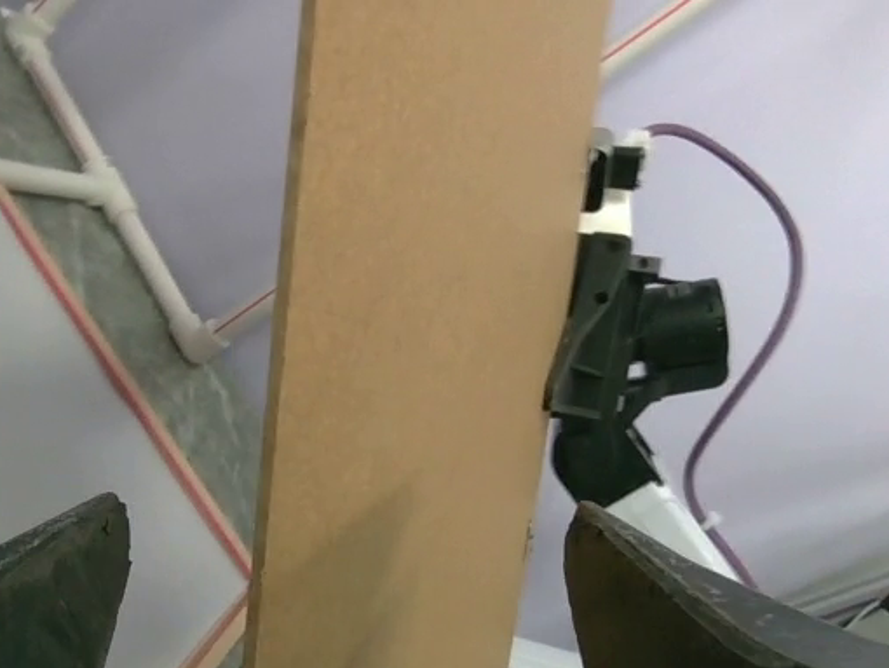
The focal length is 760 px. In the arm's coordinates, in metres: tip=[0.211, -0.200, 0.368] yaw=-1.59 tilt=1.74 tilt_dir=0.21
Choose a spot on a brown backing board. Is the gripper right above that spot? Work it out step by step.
Brown backing board: at (375, 531)
Going straight down, the gripper lands at: (345, 511)
Error right in the image ~ 0.006 m
Error up in the image ~ -0.001 m
Image right, in the arm's axes = (cos(yaw), sin(yaw)) = (cos(-1.59), sin(-1.59)) = (-0.019, -1.000)
Image up, in the arm's axes = (-sin(yaw), cos(yaw)) = (1.000, -0.019)
Move = error right * image right + error up * image up = 0.006 * (-0.019, -1.000) + (-0.001) * (1.000, -0.019) = (-0.001, -0.006) m
Goal = tip + move = (0.211, -0.200) + (-0.001, -0.006) = (0.210, -0.206) m
Distance to move = sqrt((-0.001)**2 + (-0.006)**2) = 0.006 m
Lined up (within 0.02 m)? 0.006 < 0.02, so yes
